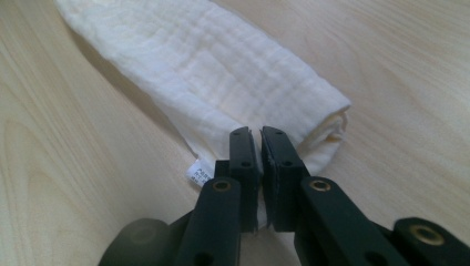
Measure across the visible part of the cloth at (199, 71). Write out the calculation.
Real size ~ 7.3 cm
Opposite edges: (165, 113), (243, 20)
Apparent size = sqrt((243 - 165)**2 + (113 - 20)**2) = 121 px
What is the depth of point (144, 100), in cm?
14.2
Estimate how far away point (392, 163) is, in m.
0.115
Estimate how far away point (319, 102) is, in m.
0.101
